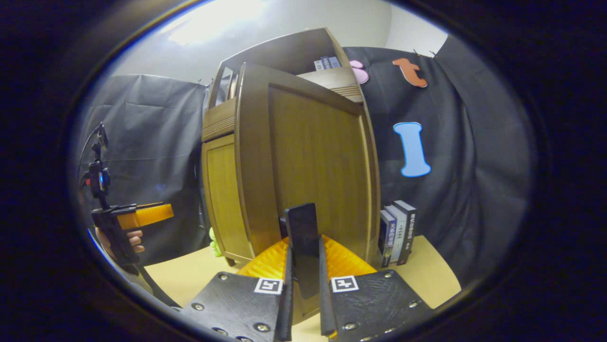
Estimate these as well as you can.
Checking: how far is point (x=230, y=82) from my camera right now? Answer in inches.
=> 23.7 inches
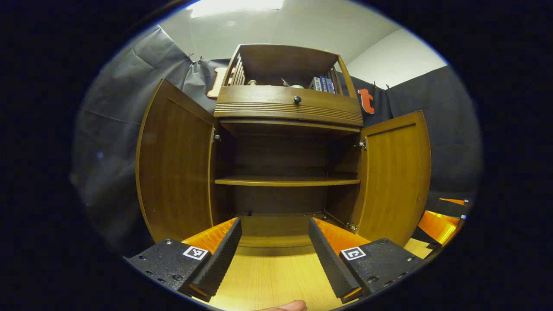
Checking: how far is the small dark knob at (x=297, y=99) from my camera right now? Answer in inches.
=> 15.9 inches
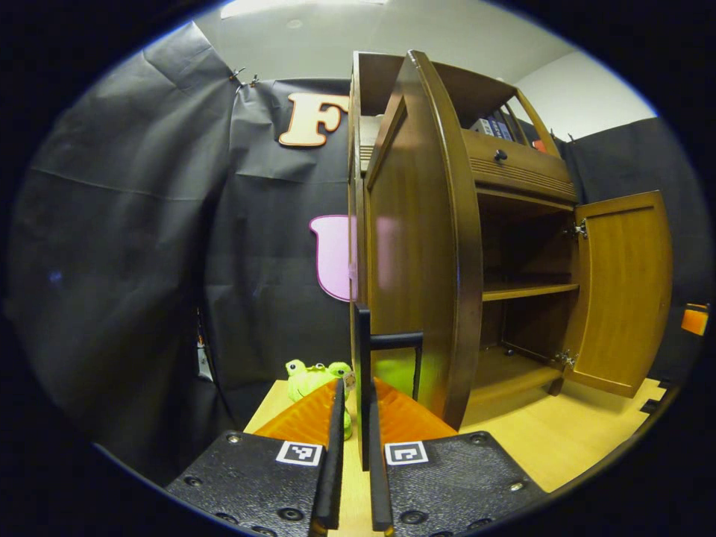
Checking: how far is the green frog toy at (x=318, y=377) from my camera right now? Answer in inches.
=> 17.0 inches
